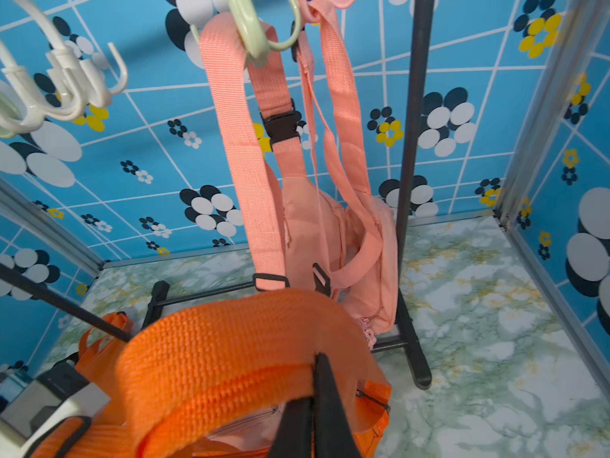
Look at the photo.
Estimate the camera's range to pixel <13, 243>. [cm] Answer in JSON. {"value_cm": 64.8}
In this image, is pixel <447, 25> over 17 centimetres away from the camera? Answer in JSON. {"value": true}
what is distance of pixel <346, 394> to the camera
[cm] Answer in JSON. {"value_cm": 9.9}
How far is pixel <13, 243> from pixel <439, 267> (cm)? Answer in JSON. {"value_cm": 104.4}
